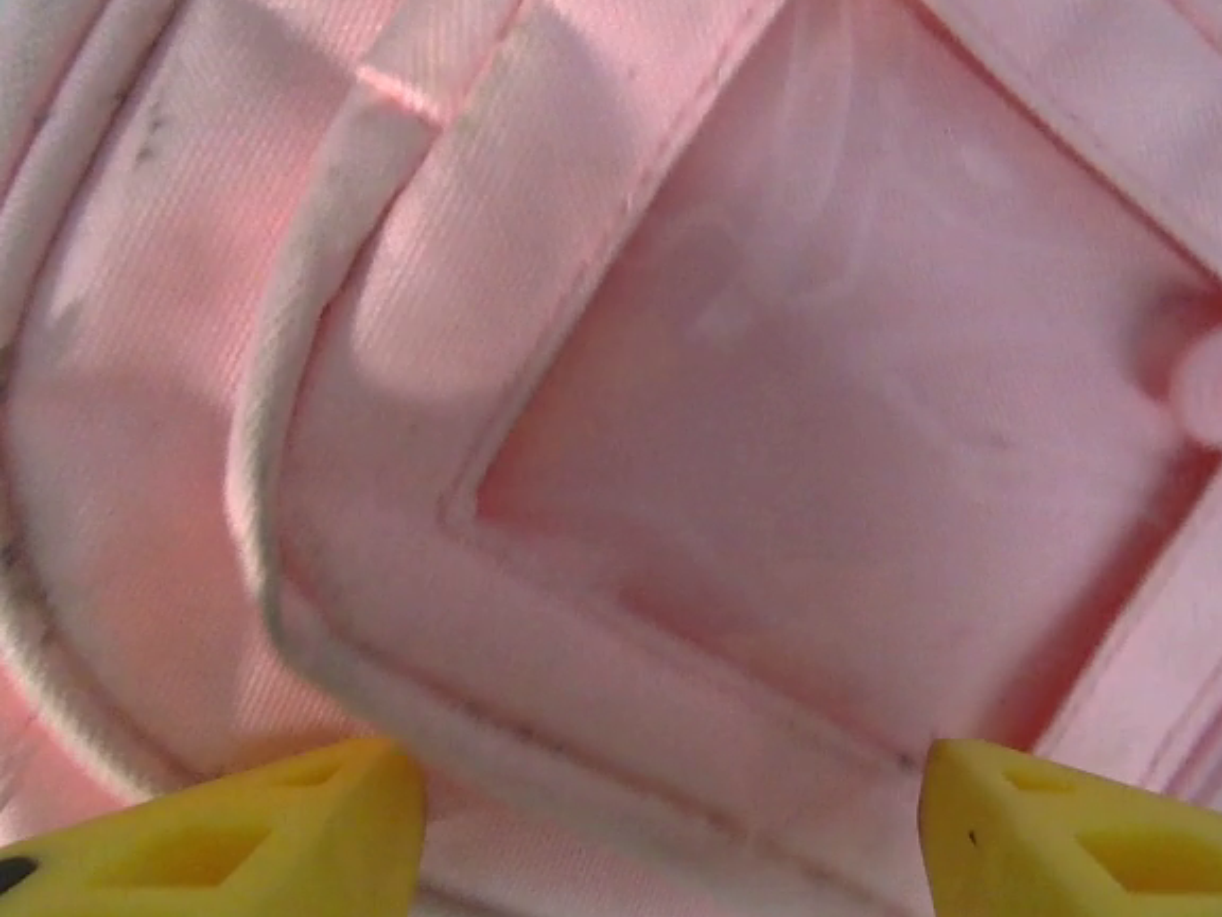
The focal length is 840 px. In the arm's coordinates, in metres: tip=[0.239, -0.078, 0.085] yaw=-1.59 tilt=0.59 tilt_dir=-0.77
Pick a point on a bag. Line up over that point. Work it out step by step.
Bag: pixel (667, 393)
Spot straight below the gripper: (652, 761)
Gap right in the image ≈ 0.001 m
Gap up in the image ≈ 0.043 m
Image right, in the arm's axes = (cos(yaw), sin(yaw)) = (cos(-1.59), sin(-1.59)) = (-0.019, -1.000)
Image up, in the arm's axes = (-sin(yaw), cos(yaw)) = (1.000, -0.019)
Move = gap right × image right + gap up × image up = 0.001 × (-0.019, -1.000) + 0.043 × (1.000, -0.019) = (0.043, -0.002) m
Target = tip + move = (0.239, -0.078) + (0.043, -0.002) = (0.282, -0.080) m
Length of the move = √(0.043² + (-0.002)²) = 0.043 m
Lined up before moving (within 0.02 m)? 0.043 ≥ 0.02, so no
